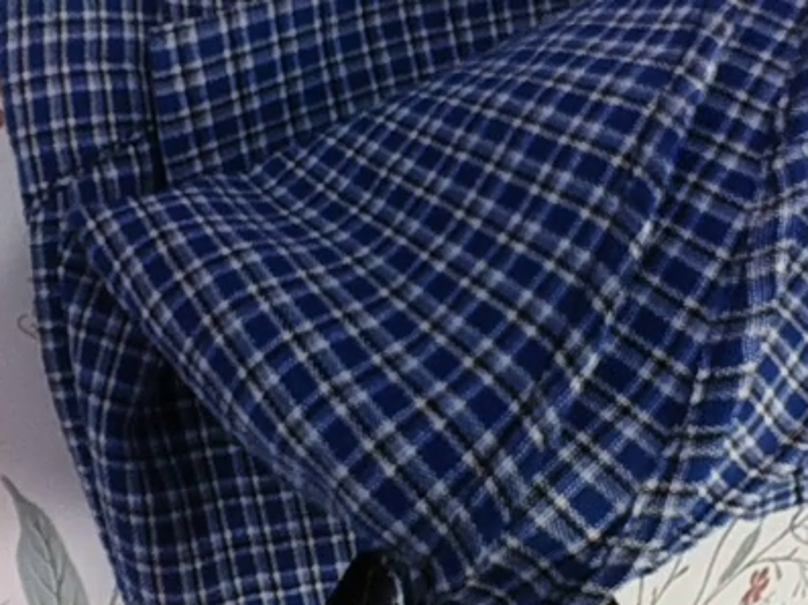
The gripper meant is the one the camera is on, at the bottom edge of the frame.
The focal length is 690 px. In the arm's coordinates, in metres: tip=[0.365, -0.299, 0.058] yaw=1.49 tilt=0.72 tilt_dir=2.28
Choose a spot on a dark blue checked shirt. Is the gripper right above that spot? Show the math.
Dark blue checked shirt: pixel (491, 210)
Where the gripper would land: (337, 477)
Gap right in the image ≈ -0.002 m
Gap up in the image ≈ 0.054 m
Image right, in the arm's axes = (cos(yaw), sin(yaw)) = (cos(1.49), sin(1.49)) = (0.081, 0.997)
Image up, in the arm's axes = (-sin(yaw), cos(yaw)) = (-0.997, 0.081)
Move = gap right × image right + gap up × image up = -0.002 × (0.081, 0.997) + 0.054 × (-0.997, 0.081) = (-0.054, 0.002) m
New position = tip + move = (0.365, -0.299) + (-0.054, 0.002) = (0.311, -0.297) m
Length of the move = √((-0.054)² + 0.002²) = 0.054 m
Lined up (within 0.02 m)? 0.054 ≥ 0.02, so no
